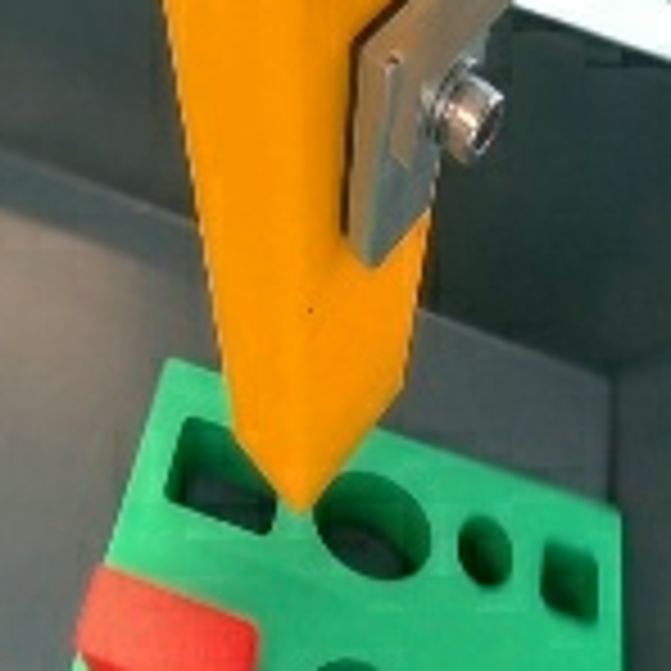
1. Less than 19 centimeters from the camera: is that where the surface at (392,97) is?
Yes
2. I want to know how far the surface at (174,478) is from the camera. [cm]
Approximately 34.4 centimeters
3. Can you measure the surface at (97,215) to the surface at (61,342) (cm)?
Approximately 7.2 centimeters
4. what is distance of the surface at (627,269) to the camera
[cm]
Approximately 39.9 centimeters
5. If I'm looking through this camera, how far away is the surface at (460,238) (cm)?
Approximately 41.5 centimeters
